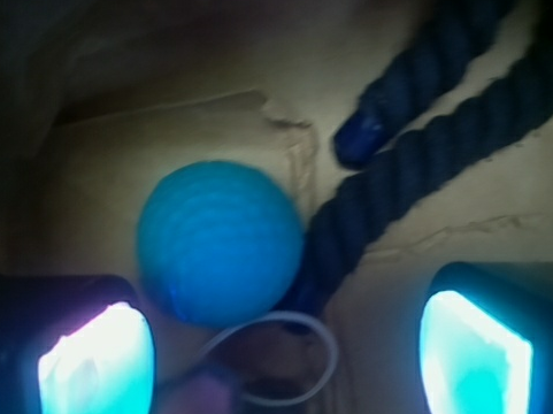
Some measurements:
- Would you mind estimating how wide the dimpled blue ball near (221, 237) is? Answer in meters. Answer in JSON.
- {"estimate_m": 0.04}
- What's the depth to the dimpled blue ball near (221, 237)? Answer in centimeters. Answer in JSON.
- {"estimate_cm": 8}
